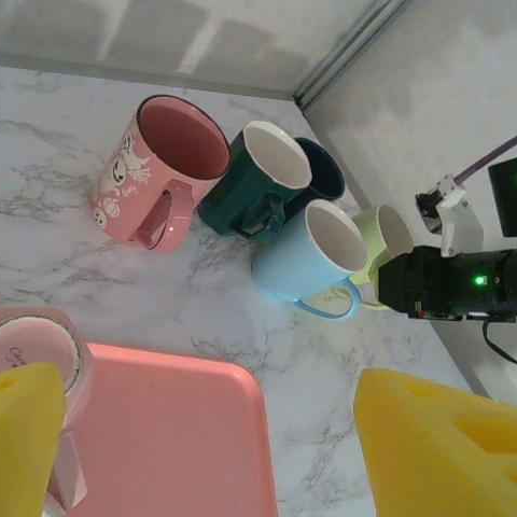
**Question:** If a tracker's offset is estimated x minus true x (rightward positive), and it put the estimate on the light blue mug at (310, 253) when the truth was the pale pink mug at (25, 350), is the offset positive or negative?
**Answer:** positive

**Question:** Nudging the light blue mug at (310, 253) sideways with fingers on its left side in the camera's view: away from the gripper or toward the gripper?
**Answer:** away from the gripper

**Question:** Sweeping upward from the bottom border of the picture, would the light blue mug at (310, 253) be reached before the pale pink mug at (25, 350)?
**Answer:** no

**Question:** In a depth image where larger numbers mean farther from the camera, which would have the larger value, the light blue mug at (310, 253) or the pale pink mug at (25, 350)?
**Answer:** the light blue mug

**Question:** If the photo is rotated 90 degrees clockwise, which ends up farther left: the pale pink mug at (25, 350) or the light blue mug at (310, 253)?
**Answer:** the pale pink mug

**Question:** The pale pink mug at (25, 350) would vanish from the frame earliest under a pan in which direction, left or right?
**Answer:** right

